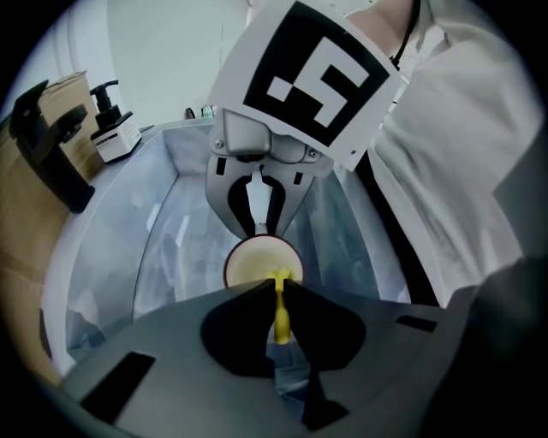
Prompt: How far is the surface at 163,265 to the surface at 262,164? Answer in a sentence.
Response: The vector from the surface at 163,265 to the surface at 262,164 has a length of 24.8 centimeters.

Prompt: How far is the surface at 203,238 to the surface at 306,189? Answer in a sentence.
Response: The vector from the surface at 203,238 to the surface at 306,189 has a length of 20.5 centimeters.

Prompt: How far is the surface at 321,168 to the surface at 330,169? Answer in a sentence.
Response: The vector from the surface at 321,168 to the surface at 330,169 has a length of 1.1 centimeters.

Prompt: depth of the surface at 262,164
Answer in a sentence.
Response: From where the picture was taken, the surface at 262,164 is about 11.6 centimeters away.

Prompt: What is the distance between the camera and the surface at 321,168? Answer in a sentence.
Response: Relative to the camera, the surface at 321,168 sits at a depth of 11.9 centimeters.

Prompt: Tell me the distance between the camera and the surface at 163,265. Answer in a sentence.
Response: The distance from the camera to the surface at 163,265 is 18.4 centimeters.

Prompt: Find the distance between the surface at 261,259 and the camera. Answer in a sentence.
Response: The camera is separated from the surface at 261,259 by 13.0 centimeters.

